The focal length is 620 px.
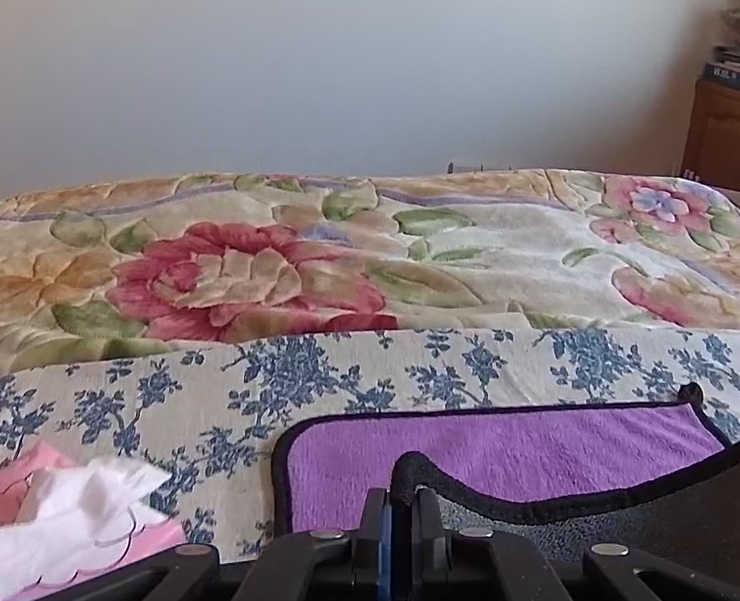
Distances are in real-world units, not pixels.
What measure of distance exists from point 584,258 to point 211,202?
44.7 cm

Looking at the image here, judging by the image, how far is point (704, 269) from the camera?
2.281 ft

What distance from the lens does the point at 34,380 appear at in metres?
0.381

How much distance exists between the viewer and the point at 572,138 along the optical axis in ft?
5.356

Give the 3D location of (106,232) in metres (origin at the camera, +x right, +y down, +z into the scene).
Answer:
(-0.301, -0.082, 0.658)

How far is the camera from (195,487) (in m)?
0.299

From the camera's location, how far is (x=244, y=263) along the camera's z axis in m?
0.615

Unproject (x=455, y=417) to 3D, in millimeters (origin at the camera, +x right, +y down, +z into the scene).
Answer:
(51, 70, 360)

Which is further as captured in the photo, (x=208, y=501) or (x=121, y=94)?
(x=121, y=94)

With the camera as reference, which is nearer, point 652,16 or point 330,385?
point 330,385

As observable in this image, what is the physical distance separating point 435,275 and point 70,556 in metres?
0.486

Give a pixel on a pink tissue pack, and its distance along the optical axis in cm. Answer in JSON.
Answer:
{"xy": [11, 550], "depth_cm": 14.8}

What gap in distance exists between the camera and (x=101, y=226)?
67.6 cm

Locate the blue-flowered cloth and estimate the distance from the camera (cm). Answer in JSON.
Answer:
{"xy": [234, 394], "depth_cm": 38.0}

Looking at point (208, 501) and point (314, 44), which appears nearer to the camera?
point (208, 501)

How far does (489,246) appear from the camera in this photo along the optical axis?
0.703m

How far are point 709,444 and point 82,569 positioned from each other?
1.173 feet

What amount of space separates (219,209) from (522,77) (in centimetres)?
111.7

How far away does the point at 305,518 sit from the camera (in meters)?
0.278

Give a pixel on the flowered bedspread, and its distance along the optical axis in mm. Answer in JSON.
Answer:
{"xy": [251, 260], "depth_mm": 620}
